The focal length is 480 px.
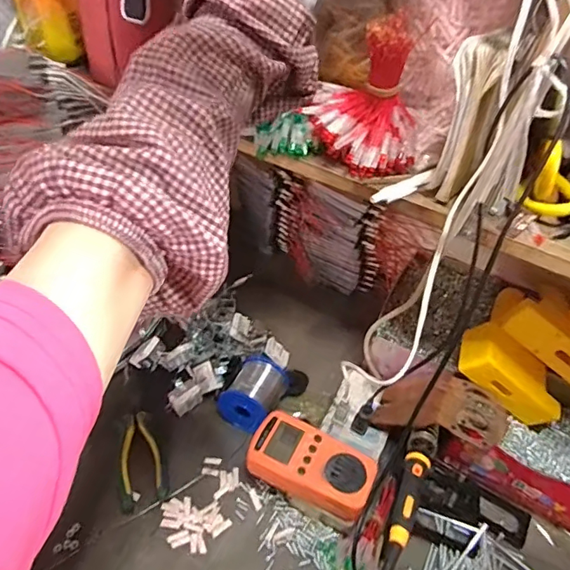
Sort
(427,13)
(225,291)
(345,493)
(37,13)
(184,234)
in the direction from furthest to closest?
1. (225,291)
2. (37,13)
3. (345,493)
4. (427,13)
5. (184,234)

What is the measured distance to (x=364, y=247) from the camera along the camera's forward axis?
28.65 inches

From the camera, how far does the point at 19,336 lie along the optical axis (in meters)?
0.200

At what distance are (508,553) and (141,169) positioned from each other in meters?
0.525

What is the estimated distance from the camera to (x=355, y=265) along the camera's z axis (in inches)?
29.28

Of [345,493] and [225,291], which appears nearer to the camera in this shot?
[345,493]

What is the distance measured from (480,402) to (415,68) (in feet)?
1.183

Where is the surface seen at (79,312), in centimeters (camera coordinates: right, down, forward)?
(-9.1, 1.2, 21.4)

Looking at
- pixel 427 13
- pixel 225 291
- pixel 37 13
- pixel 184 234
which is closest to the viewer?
pixel 184 234

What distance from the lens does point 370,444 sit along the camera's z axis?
555 mm

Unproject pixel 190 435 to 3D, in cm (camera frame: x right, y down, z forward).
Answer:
(-11.3, 17.9, 57.4)

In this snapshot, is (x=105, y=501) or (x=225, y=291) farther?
(x=225, y=291)

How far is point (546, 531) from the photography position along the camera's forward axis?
521 millimetres

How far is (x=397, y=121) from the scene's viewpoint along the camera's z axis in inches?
17.16

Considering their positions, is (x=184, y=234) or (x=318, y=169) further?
(x=318, y=169)

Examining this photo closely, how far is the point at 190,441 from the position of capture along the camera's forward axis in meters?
0.567

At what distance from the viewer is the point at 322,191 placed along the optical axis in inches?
27.52

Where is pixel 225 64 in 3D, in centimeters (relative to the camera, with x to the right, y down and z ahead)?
(-3.5, -12.9, 28.2)

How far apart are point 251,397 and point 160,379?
0.418 ft

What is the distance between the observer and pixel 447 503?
54.0cm

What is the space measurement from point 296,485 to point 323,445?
51mm

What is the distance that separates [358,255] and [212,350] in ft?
0.859

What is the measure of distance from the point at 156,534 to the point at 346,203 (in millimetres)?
466
